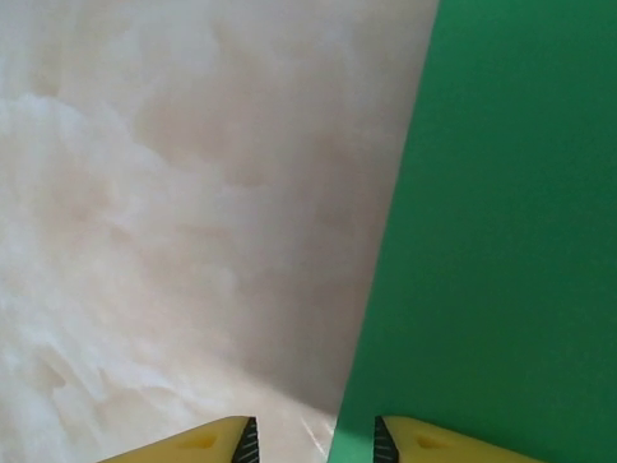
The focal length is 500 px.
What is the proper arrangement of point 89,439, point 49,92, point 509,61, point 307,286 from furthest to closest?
point 89,439 > point 49,92 > point 307,286 > point 509,61

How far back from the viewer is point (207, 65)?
0.10m

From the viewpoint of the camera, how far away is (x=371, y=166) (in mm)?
86

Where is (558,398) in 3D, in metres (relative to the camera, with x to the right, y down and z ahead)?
(0.038, 0.025, 0.074)

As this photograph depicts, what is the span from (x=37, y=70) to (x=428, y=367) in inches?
4.36

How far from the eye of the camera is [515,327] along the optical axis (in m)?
0.08

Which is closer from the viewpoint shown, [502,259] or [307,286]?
[502,259]

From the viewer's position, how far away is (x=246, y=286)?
0.339 feet

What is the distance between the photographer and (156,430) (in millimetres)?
126

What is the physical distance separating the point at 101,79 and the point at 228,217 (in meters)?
0.04

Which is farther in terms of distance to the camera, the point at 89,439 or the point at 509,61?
the point at 89,439

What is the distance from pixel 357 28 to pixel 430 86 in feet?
0.05

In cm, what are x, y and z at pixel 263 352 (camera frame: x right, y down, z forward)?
(-0.9, 2.5, 10.5)

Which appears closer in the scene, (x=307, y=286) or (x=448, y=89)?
(x=448, y=89)

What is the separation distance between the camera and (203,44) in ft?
0.32

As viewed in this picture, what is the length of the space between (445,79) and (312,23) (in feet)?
0.08

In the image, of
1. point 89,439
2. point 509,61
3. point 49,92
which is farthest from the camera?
point 89,439

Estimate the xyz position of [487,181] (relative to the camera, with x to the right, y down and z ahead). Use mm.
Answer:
(27, -7, 75)

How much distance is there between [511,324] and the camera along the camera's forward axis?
0.08 metres

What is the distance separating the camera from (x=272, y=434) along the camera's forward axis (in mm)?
108

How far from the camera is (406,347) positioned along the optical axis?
87 millimetres
